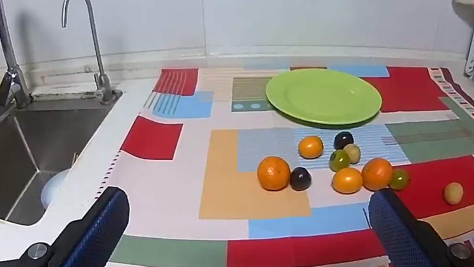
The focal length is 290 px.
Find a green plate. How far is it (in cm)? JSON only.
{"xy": [324, 97], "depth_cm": 54.7}
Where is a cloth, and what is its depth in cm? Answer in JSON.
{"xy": [176, 240], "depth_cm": 27.9}
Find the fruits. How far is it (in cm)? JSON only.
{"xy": [340, 161], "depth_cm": 36.1}
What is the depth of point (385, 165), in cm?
32.4
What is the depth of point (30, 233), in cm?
25.9
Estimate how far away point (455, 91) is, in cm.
57.9
